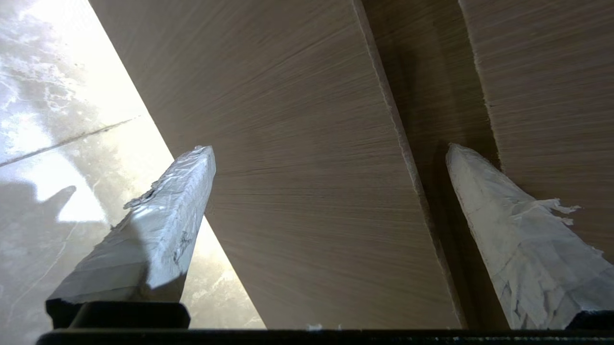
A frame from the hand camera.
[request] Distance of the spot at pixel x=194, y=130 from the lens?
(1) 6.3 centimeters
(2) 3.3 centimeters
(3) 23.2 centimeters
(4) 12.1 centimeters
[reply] 3
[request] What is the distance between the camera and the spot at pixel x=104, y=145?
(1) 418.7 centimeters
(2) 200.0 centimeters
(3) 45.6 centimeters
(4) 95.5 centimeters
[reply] 3
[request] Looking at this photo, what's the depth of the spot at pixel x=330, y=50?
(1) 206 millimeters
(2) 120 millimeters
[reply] 2
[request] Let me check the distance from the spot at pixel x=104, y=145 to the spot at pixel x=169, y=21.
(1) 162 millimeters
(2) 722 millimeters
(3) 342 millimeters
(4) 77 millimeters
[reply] 3
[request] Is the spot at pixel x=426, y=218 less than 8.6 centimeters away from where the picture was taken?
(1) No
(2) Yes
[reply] 1
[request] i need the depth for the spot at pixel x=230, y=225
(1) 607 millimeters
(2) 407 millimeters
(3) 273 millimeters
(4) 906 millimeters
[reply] 3
